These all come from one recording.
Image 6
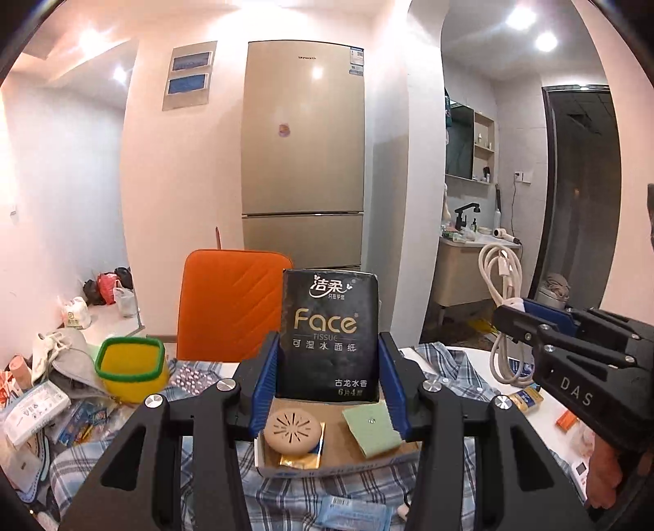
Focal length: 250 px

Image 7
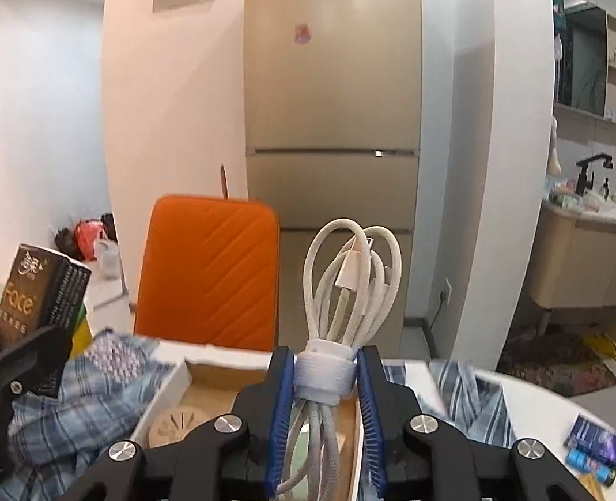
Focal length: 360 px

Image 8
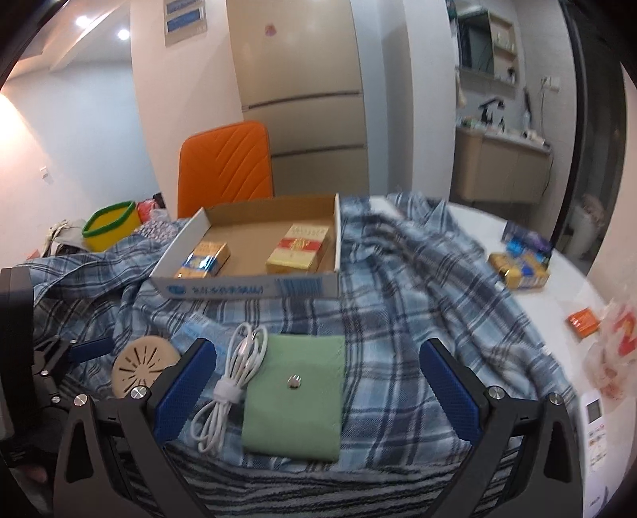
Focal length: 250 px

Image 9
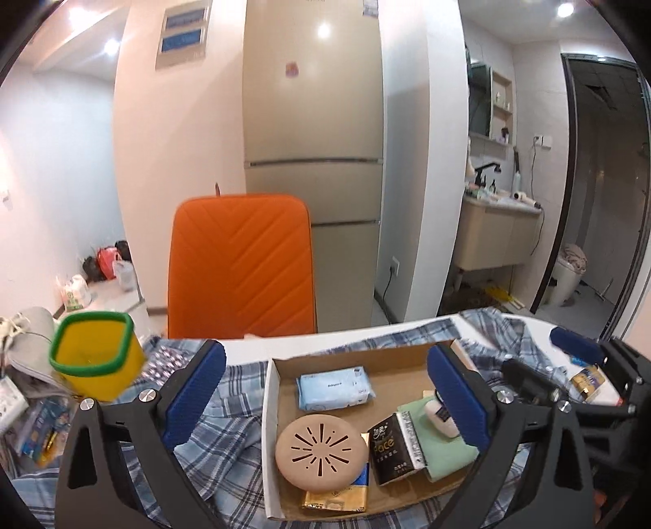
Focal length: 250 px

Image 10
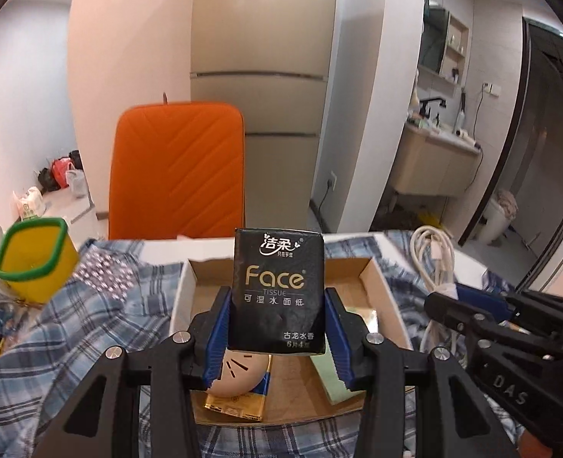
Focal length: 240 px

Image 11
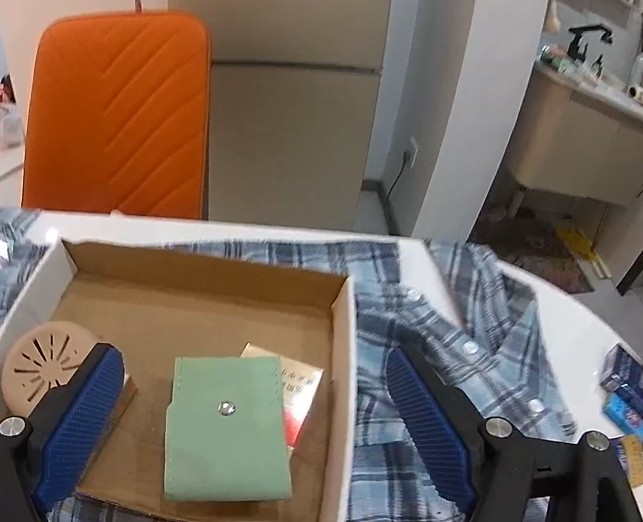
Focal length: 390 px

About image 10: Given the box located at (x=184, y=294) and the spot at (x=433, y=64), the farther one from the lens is the spot at (x=433, y=64).
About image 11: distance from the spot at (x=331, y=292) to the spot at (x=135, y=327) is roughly 154 mm
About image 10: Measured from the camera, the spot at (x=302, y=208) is 1150 mm away.
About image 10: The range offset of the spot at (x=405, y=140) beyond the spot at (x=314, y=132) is 227 mm.
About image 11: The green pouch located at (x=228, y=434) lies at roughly 200 mm from the camera.
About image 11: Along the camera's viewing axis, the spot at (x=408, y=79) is 1321 mm out.
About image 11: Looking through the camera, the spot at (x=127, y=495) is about 183 mm away.
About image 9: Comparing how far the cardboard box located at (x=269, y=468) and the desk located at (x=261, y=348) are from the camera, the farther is the desk.
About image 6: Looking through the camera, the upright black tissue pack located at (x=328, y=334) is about 102 mm away.
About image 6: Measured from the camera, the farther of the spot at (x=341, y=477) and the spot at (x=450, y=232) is the spot at (x=450, y=232).
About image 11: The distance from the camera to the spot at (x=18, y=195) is 1413 mm.
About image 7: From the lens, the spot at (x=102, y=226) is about 2570 mm away.
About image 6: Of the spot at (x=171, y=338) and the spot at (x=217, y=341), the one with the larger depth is the spot at (x=171, y=338).
